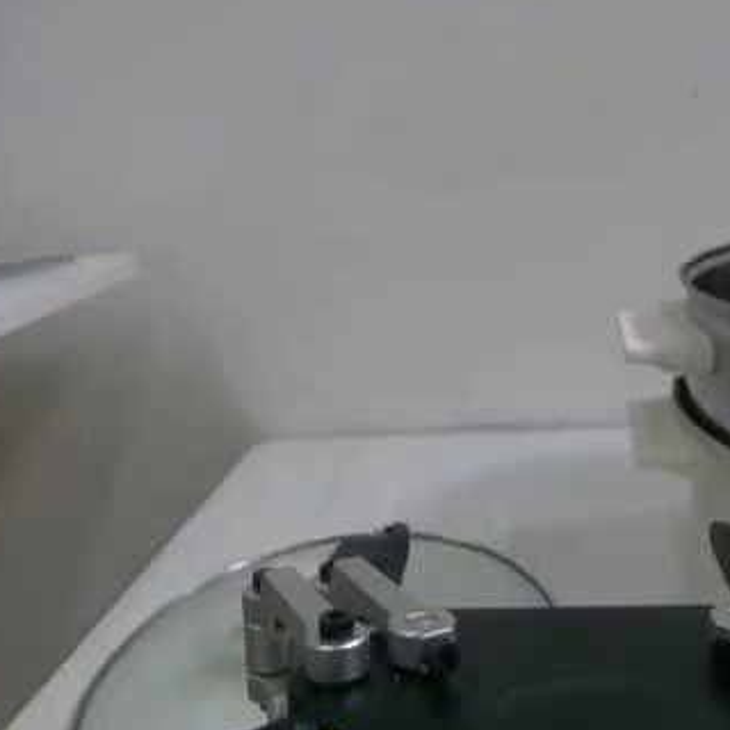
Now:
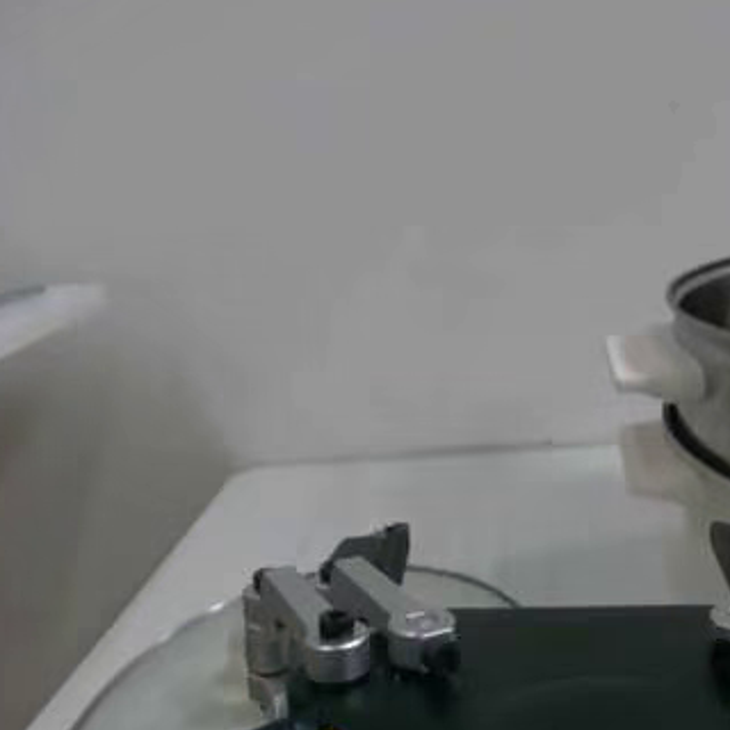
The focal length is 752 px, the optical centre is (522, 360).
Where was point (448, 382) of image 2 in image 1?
[464, 359]
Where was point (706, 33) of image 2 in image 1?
[729, 18]
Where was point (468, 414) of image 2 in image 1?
[483, 391]
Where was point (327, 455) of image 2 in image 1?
[344, 428]
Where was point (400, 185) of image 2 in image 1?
[422, 164]
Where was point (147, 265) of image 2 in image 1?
[173, 237]
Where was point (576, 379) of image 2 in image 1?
[590, 360]
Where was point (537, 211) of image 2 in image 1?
[556, 192]
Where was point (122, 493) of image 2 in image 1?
[143, 460]
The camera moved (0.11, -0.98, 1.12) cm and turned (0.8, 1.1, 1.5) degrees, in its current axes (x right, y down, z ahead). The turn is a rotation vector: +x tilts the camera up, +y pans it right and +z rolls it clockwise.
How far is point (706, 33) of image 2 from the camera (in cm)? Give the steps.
Match in image 1: (729, 18)
Lens distortion: small
Without the rotation = (729, 18) rotated by (-0.8, -1.1, -1.5) degrees = (704, 27)
Shift in y = 27 - 33 = -6 px, too small to triangulate
Depth ≈ 64.6 cm
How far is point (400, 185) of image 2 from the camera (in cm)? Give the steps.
Match in image 1: (422, 164)
Lens distortion: small
Without the rotation = (422, 164) rotated by (-0.8, -1.1, -1.5) degrees = (403, 178)
Shift in y = 178 - 185 = -7 px, too small to triangulate
Depth ≈ 68.8 cm
